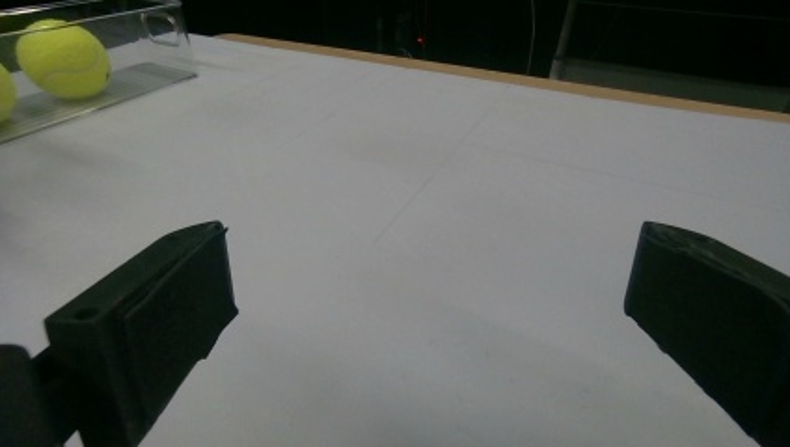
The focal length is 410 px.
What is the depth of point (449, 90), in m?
0.398
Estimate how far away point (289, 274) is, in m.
0.198
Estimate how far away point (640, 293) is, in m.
0.078
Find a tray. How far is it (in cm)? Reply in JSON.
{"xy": [120, 86], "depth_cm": 37.7}
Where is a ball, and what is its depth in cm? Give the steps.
Position in the image: (62, 58)
Edges: (41, 86), (88, 31)
Size in the image = sqrt((88 - 41)**2 + (86 - 31)**2) = 72 px
Real size ~ 6.0 cm
Distance from the camera = focal length * real size / size in the image = 410 * 6.0 / 72 = 34.2 cm
